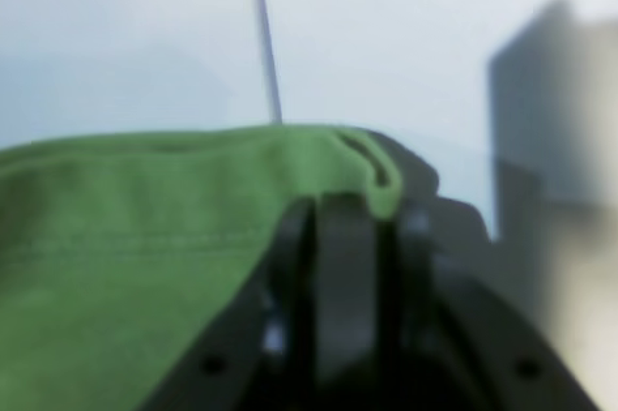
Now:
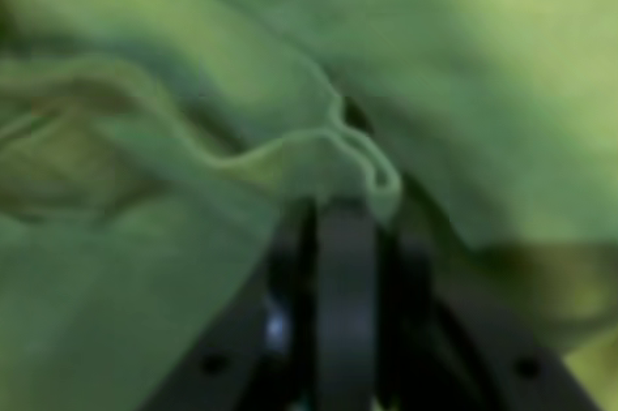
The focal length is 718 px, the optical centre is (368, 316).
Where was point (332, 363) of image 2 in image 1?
on the gripper
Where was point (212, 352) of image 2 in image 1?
on the gripper
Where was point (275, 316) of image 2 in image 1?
on the gripper
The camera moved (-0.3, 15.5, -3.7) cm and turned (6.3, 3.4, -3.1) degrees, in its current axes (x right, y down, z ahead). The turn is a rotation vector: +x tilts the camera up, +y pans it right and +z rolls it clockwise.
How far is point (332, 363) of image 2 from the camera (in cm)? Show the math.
Match in image 1: it moves with the camera, so can't triangulate
Depth by eye ≈ 9.0 cm
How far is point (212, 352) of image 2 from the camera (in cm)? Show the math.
Match in image 1: it moves with the camera, so can't triangulate
Depth by eye ≈ 8.8 cm
